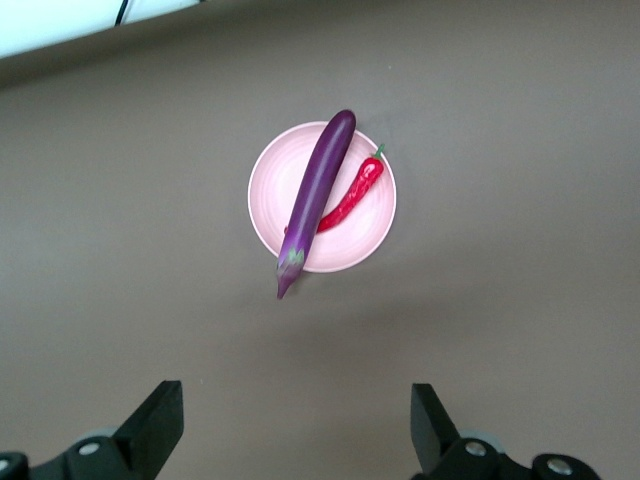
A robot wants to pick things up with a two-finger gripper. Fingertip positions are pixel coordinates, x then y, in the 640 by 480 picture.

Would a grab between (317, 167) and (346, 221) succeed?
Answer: No

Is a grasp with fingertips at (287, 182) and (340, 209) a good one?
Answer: Yes

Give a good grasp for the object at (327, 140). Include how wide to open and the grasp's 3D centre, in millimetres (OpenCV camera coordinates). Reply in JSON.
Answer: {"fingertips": [[289, 199], [331, 215]], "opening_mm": 59, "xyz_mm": [-17, -48, 510]}

